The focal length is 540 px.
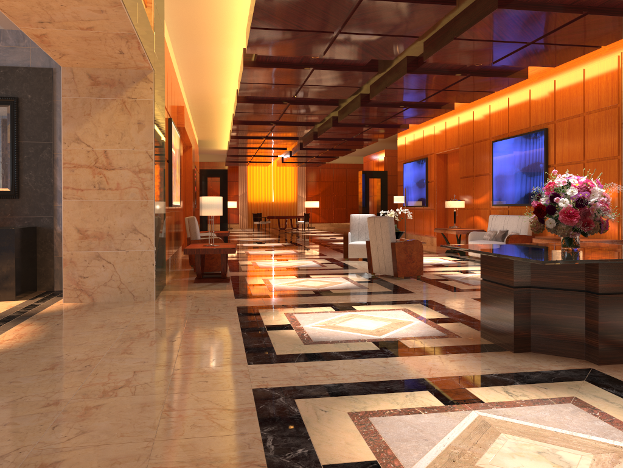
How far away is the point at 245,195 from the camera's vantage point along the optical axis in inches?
1205

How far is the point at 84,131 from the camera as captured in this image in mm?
6290

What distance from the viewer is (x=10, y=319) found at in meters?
5.36

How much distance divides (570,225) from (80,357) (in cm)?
382

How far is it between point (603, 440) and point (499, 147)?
9.97 metres

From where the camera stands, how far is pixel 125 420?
277 centimetres

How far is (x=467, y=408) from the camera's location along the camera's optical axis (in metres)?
2.92

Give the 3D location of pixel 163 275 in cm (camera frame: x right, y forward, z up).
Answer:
(-204, 745, -87)

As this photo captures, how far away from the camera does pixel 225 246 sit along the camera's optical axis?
7961 mm

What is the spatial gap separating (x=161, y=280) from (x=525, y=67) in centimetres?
658

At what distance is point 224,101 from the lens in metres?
15.5

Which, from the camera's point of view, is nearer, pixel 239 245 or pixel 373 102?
pixel 373 102

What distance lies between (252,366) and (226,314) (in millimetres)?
1920

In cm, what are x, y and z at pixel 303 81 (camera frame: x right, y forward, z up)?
(-14, 946, 229)

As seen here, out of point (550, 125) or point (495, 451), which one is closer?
point (495, 451)

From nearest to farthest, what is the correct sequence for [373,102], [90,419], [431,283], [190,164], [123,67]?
[90,419]
[123,67]
[431,283]
[373,102]
[190,164]

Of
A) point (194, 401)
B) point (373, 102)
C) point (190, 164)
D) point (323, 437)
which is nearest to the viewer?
point (323, 437)

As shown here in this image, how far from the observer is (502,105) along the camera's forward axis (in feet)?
38.5

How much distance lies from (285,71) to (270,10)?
8.77 ft

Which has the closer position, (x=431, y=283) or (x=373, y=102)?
(x=431, y=283)

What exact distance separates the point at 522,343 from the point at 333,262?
6991mm

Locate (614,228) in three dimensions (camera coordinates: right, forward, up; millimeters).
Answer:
(4741, 8445, -257)

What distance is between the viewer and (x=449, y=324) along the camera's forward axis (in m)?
5.04
